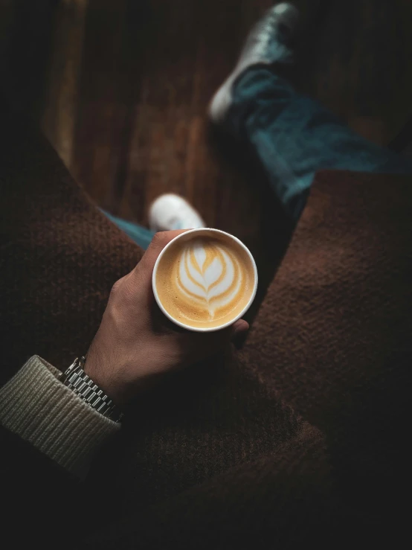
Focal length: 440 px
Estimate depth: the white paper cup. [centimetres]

38.4 cm

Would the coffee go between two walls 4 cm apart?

no

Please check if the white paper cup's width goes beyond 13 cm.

no

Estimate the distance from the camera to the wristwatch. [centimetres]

40.5 cm

